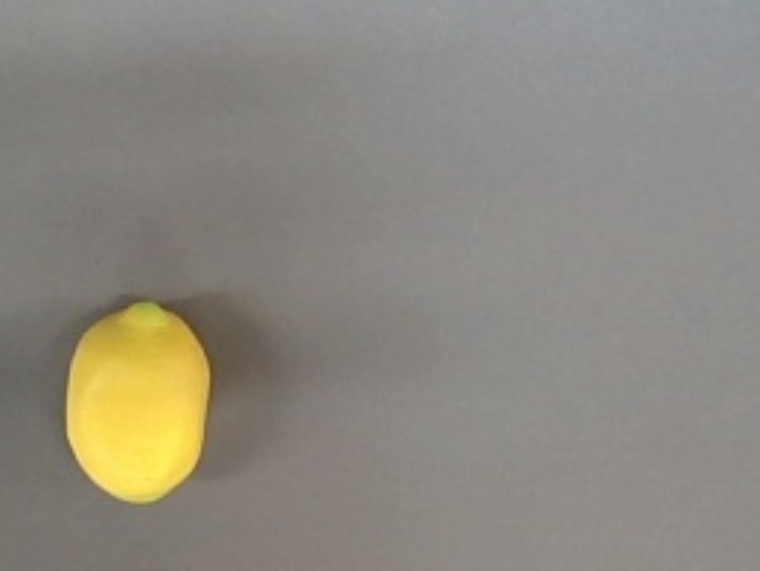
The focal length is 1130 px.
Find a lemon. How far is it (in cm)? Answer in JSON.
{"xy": [138, 362], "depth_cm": 46.3}
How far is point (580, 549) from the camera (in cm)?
56.3
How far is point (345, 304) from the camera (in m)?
0.52
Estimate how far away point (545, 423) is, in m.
0.54
